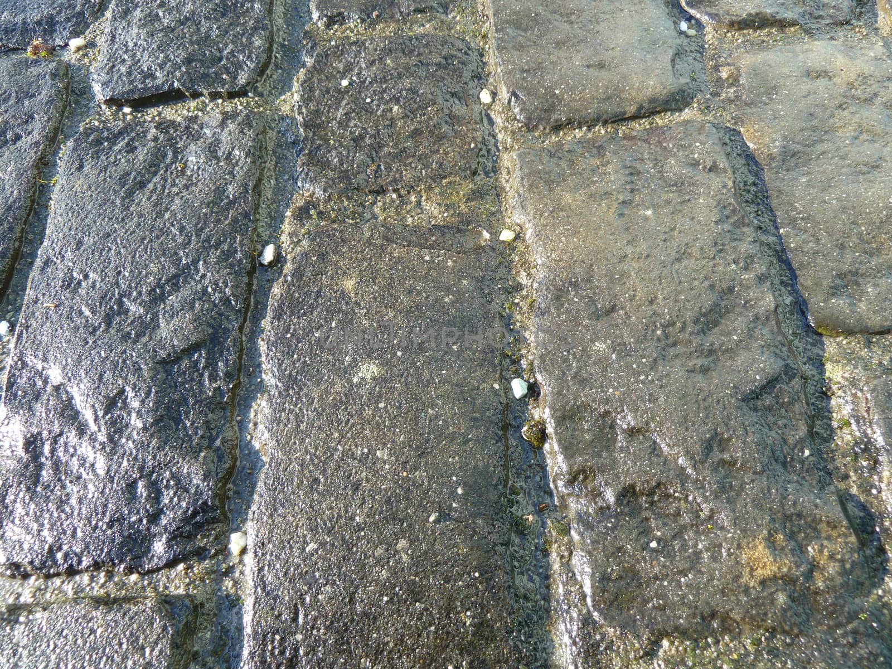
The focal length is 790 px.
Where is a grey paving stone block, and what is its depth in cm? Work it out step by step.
Position in the image: (678, 397)
Edge pixels: (600, 140), (746, 625)
Size in pixels = sqrt((746 - 600)^2 + (625 - 140)^2) = 506 px
Actual size: about 20.0 cm
Distance = focal length * actual size / size in pixels = 790 * 20.0 / 506 = 31.2 cm
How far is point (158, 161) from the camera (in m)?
0.399
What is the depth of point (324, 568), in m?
0.298
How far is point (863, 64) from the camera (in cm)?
39.5
